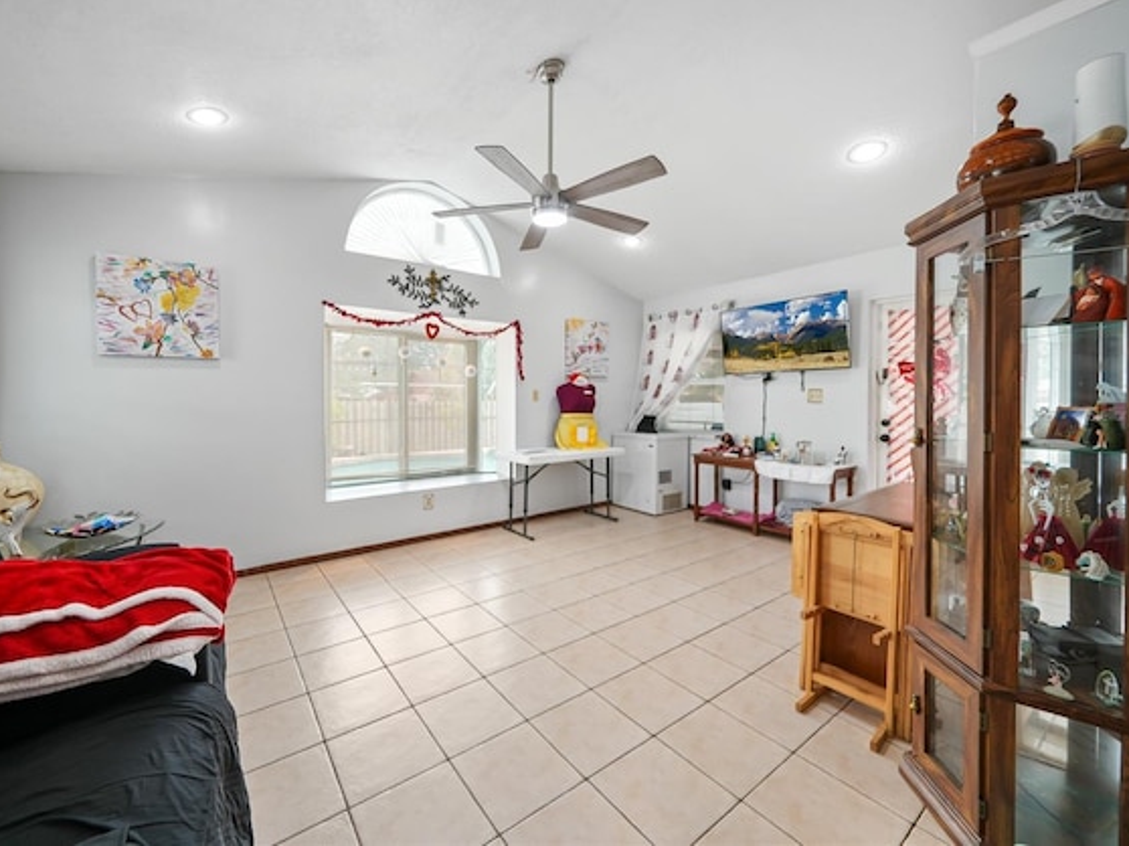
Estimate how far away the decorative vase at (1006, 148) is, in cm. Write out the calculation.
Opposite edges: (955, 180), (1055, 150)
True size ≈ 29.1 cm
Size in pixels = √((1055 - 955)² + (180 - 150)²) = 104 px
Focal length ≈ 480 px
Depth = focal length · true size / size in pixels = 480 · 29.1 / 104 = 134.3 cm
